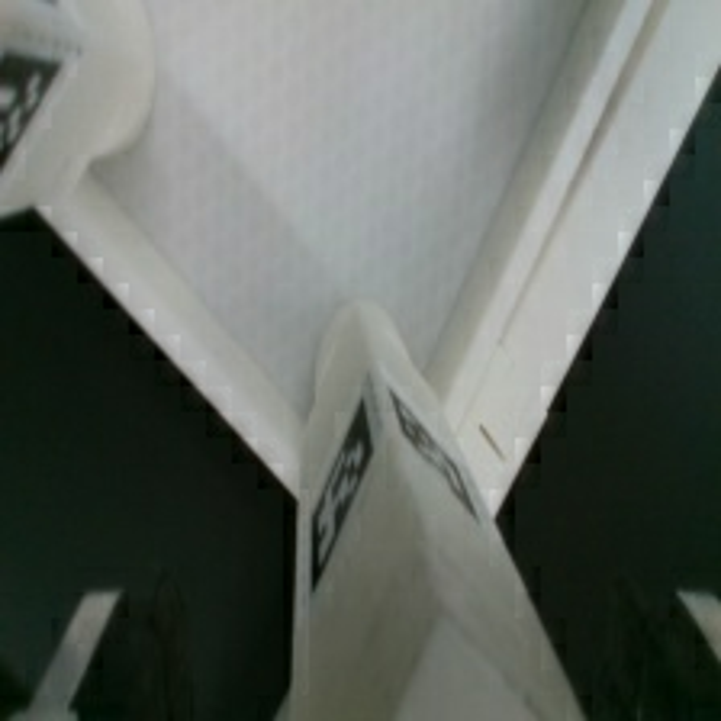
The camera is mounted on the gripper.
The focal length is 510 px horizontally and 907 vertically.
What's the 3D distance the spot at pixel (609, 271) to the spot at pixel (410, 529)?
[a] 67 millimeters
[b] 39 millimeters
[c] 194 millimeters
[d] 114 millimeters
[d]
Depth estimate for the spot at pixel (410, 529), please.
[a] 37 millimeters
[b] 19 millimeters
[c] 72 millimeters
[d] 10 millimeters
[c]
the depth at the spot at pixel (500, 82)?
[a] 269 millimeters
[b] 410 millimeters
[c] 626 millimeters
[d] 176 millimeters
[d]
